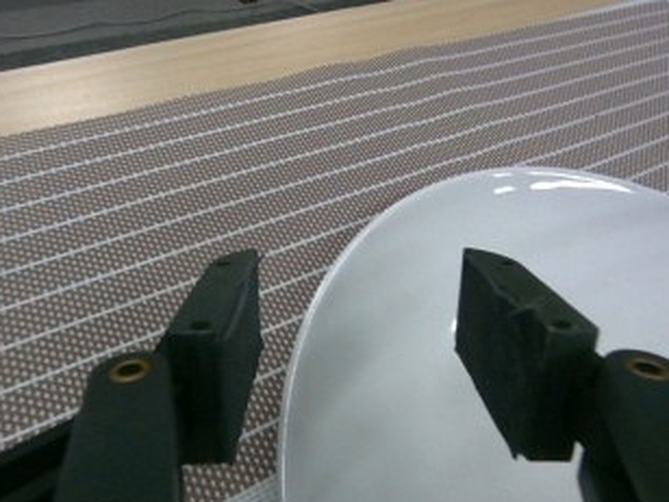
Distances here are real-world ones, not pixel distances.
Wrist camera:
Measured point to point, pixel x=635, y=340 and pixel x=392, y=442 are 9.0 cm apart.
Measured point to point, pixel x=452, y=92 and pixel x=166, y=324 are 17.3 cm apart.
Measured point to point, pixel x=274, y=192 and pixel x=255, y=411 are 8.2 cm apart.
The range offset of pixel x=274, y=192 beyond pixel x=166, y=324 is 3.7 cm.
